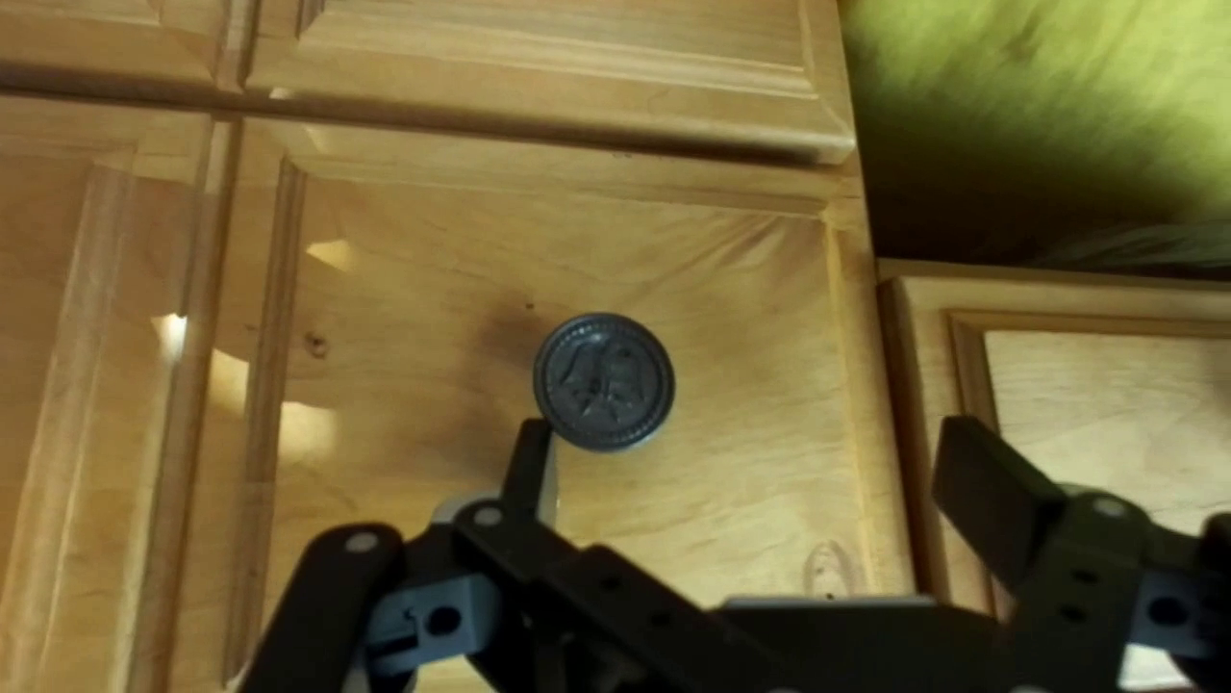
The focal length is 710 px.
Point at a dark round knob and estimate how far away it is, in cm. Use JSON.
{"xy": [604, 376], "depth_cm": 15.2}
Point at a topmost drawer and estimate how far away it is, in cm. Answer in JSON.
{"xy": [651, 73], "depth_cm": 20.4}
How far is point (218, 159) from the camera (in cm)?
17.5
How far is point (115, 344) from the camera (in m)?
0.15
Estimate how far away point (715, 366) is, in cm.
17.9
